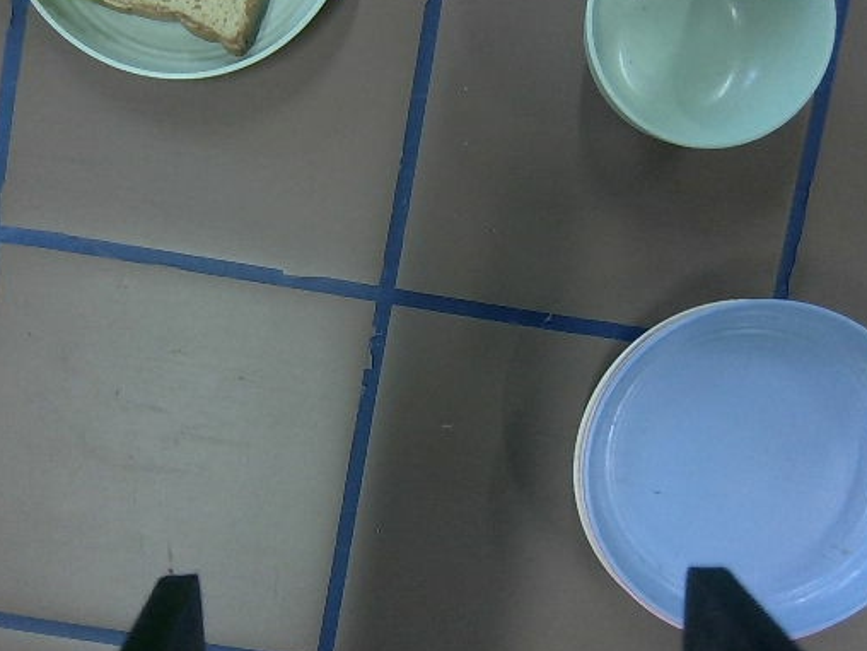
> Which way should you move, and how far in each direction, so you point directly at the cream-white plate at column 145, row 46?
Left by 15.0 centimeters and up by 17.3 centimeters
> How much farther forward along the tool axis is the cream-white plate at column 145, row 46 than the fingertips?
32.4 centimeters
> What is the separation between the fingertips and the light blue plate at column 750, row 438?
39.7 centimeters
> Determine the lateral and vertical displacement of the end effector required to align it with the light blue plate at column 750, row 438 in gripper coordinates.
Right by 21.6 centimeters and down by 6.2 centimeters
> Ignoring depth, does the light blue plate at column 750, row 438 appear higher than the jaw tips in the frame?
Yes
